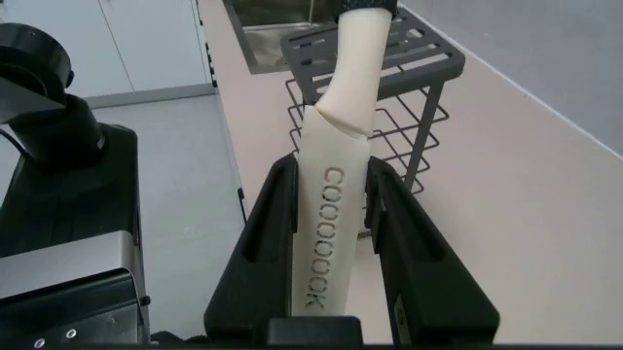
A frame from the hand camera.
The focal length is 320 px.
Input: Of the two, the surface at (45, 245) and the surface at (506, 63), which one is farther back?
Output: The surface at (506, 63)
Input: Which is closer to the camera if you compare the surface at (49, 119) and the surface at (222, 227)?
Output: The surface at (49, 119)
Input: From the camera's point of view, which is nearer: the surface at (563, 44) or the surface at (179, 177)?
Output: The surface at (563, 44)
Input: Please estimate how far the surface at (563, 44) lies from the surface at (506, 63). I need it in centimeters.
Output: About 9.0 cm
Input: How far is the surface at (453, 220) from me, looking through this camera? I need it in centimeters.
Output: About 38.8 cm
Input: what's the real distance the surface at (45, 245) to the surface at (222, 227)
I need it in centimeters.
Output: About 90.4 cm
